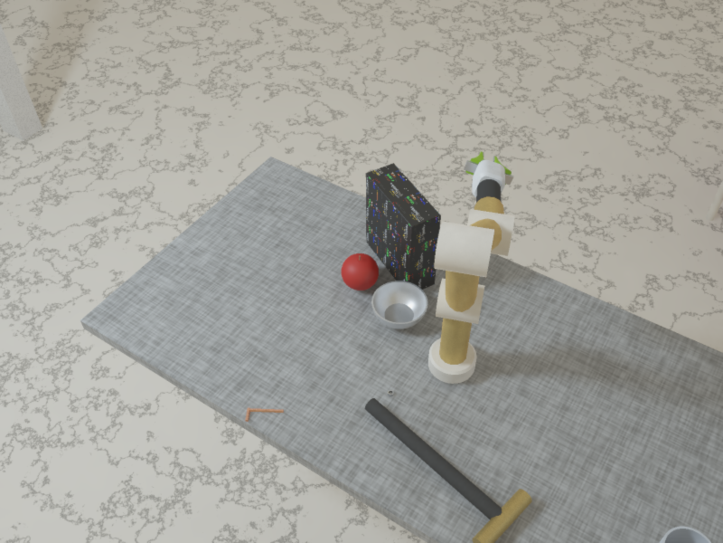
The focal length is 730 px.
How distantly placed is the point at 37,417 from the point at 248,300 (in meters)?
1.035

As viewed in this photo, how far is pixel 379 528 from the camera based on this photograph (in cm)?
185.9

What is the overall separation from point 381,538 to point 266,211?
2.884 feet

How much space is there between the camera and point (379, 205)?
54.50 inches

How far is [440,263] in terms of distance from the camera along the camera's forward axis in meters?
0.950

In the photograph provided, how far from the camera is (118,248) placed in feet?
8.329

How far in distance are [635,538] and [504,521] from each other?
199 mm

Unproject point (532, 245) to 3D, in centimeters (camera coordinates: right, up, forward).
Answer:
(59.1, 8.9, 252.7)

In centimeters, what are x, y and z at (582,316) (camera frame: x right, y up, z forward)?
(41.8, -8.5, 138.4)

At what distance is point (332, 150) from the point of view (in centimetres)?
289.1

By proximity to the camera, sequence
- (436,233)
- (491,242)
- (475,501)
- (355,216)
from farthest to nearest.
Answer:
1. (355,216)
2. (436,233)
3. (475,501)
4. (491,242)

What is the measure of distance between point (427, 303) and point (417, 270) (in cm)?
6.9

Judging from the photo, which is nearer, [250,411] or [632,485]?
[632,485]

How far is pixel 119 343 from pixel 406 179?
61.2cm

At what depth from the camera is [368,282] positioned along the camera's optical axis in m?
1.394

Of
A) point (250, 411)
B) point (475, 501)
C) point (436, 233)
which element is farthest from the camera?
point (436, 233)

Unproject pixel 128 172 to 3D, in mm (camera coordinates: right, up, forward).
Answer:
(-895, 380, 2814)

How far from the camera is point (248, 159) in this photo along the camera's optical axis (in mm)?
2858

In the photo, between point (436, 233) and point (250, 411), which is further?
point (436, 233)

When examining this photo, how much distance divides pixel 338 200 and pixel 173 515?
93.9 cm

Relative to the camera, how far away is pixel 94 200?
8.883 feet

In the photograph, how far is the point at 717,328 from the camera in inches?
89.69
